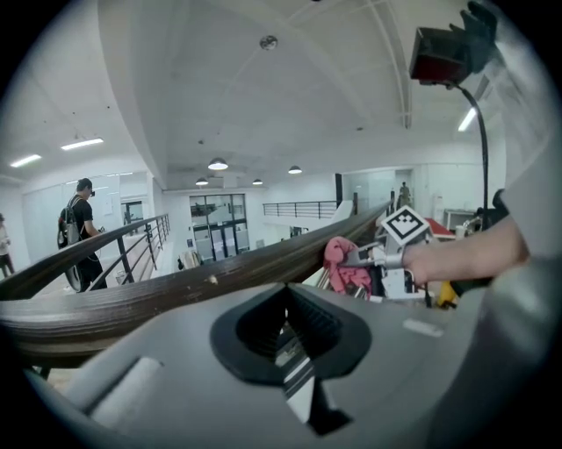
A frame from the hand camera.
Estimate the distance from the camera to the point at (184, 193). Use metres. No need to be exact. 5.6
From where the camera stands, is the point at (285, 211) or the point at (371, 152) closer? point at (371, 152)
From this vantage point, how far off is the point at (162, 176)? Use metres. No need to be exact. 3.2
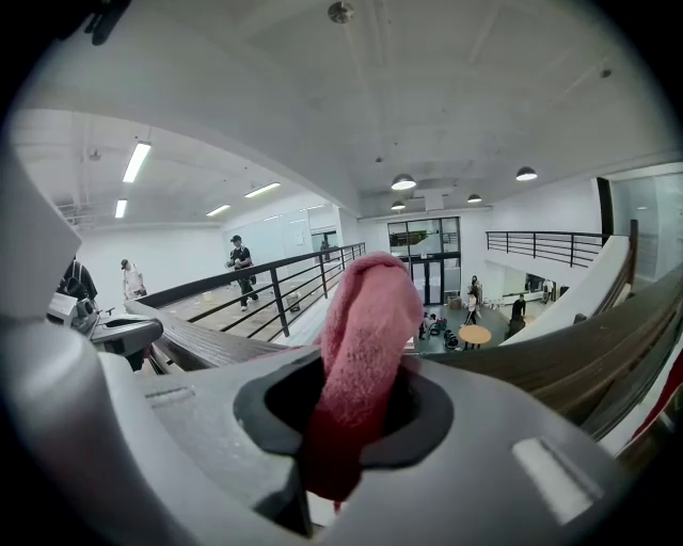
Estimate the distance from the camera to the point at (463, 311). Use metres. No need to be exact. 6.1
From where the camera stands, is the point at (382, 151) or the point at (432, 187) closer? point at (382, 151)
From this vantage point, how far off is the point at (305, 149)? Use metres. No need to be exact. 2.1
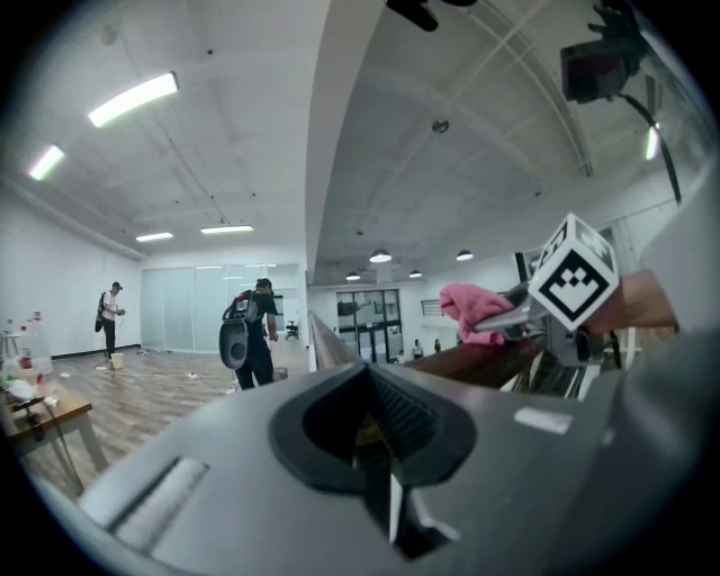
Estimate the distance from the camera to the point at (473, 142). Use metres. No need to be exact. 2.2
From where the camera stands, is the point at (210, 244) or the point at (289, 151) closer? point at (289, 151)
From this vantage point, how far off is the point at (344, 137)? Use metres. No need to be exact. 2.2
